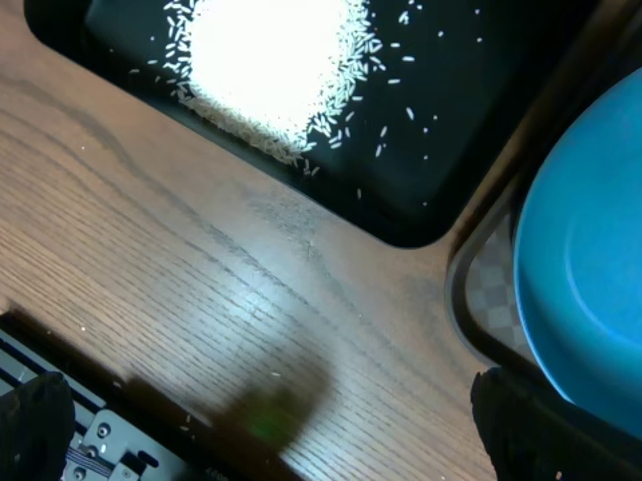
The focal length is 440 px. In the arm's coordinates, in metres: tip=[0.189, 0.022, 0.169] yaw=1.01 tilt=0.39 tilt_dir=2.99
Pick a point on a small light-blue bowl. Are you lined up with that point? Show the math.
Small light-blue bowl: at (603, 262)
Where the gripper would land: (315, 268)
Offset right in the picture: about 0.160 m
Offset up in the picture: about 0.010 m
Picture right, in the arm's axes = (cos(yaw), sin(yaw)) = (cos(1.01), sin(1.01)) = (0.532, 0.847)
Picture up, in the arm's axes = (-sin(yaw), cos(yaw)) = (-0.847, 0.532)
Move = offset right * picture right + offset up * picture up = 0.160 * (0.532, 0.847) + 0.010 * (-0.847, 0.532) = (0.077, 0.141) m
New position = tip + move = (0.189, 0.022) + (0.077, 0.141) = (0.266, 0.163) m
Length of the move = sqrt(0.077^2 + 0.141^2) = 0.161 m
Lined up (within 0.02 m)? 0.161 >= 0.02, so no
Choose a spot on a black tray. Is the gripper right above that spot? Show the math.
Black tray: at (472, 82)
Where the gripper would land: (315, 268)
Offset right in the picture: about 0.086 m
Offset up in the picture: about 0.109 m
Picture right, in the arm's axes = (cos(yaw), sin(yaw)) = (cos(1.01), sin(1.01)) = (0.532, 0.847)
Picture up, in the arm's axes = (-sin(yaw), cos(yaw)) = (-0.847, 0.532)
Move = offset right * picture right + offset up * picture up = 0.086 * (0.532, 0.847) + 0.109 * (-0.847, 0.532) = (-0.047, 0.131) m
New position = tip + move = (0.189, 0.022) + (-0.047, 0.131) = (0.142, 0.153) m
Length of the move = sqrt((-0.047)^2 + 0.131^2) = 0.139 m
Lined up (within 0.02 m)? 0.139 >= 0.02, so no
